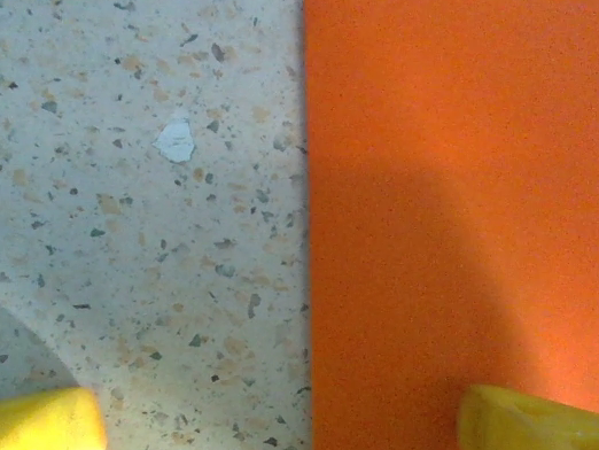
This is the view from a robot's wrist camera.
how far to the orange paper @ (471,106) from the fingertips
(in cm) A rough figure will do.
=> roughly 8 cm
